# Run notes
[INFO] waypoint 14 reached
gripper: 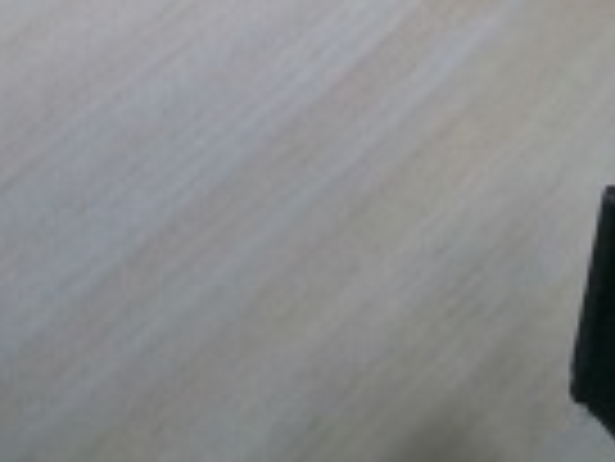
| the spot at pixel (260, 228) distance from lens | 12.8 cm |
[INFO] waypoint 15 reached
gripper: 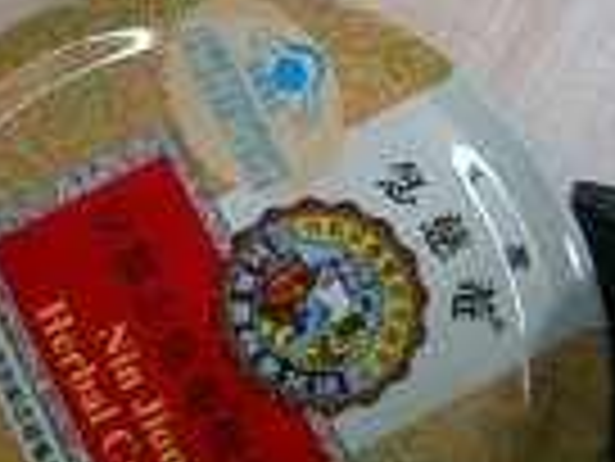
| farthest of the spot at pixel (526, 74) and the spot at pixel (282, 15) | The spot at pixel (526, 74) |
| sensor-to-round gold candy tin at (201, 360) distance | 8.6 cm |
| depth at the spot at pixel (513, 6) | 12.0 cm |
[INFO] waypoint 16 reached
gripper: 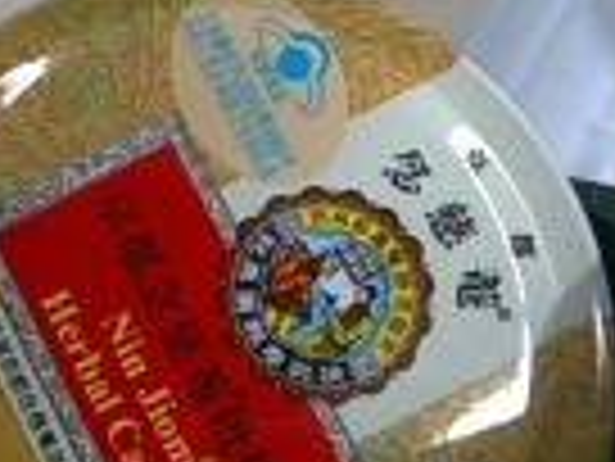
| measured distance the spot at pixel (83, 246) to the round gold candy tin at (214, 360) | 1.4 cm |
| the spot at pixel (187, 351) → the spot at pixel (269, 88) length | 2.2 cm |
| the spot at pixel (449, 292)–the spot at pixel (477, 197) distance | 0.8 cm |
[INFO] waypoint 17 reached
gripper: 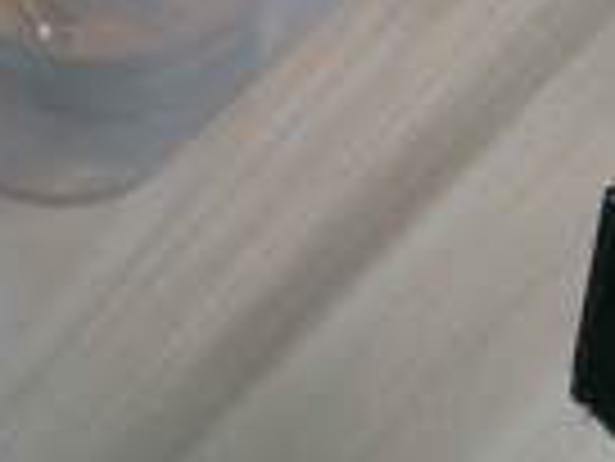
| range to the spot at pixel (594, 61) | 23.0 cm |
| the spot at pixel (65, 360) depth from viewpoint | 18.9 cm |
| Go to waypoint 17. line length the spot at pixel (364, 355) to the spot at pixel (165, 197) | 5.1 cm |
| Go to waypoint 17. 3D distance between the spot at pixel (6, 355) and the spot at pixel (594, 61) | 14.2 cm |
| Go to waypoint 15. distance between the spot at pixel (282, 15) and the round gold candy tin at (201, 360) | 3.1 cm |
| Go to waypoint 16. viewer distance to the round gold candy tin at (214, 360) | 7.8 cm |
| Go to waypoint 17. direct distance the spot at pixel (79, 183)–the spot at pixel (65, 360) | 3.8 cm |
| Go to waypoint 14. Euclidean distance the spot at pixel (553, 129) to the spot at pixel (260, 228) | 4.3 cm |
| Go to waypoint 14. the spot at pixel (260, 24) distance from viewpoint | 14.1 cm |
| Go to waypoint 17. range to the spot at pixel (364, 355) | 19.7 cm |
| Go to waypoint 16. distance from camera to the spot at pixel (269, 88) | 8.1 cm |
